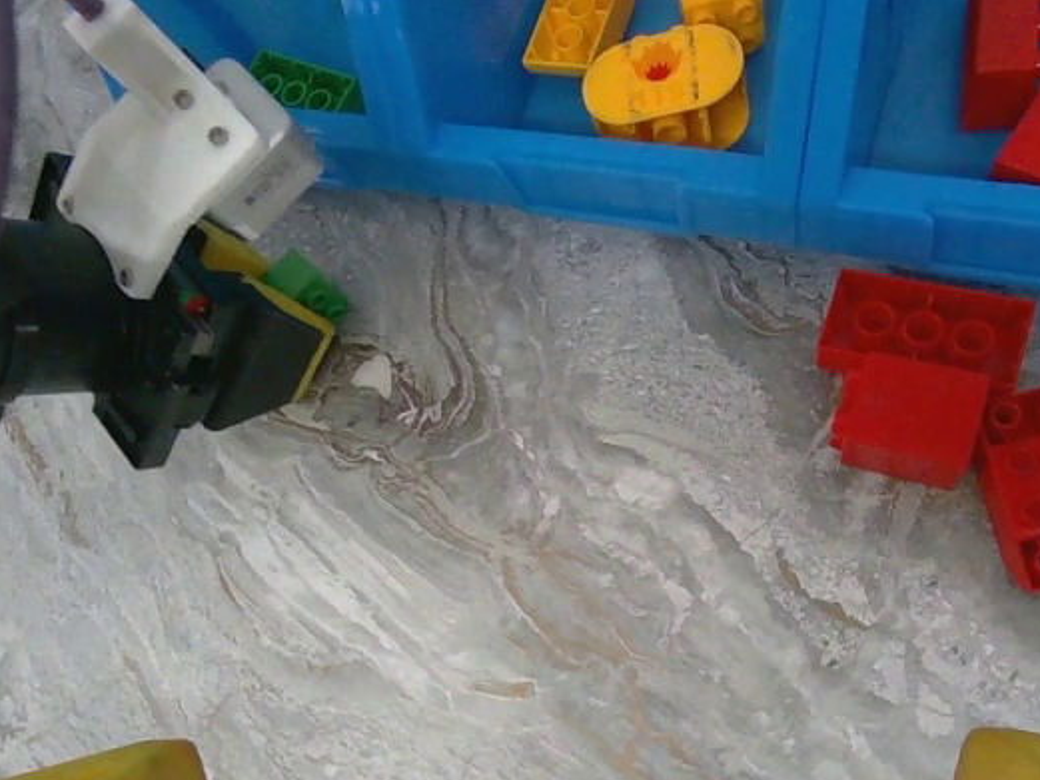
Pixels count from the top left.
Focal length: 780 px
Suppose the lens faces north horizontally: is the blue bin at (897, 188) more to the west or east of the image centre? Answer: east
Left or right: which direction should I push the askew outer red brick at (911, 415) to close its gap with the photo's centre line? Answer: left
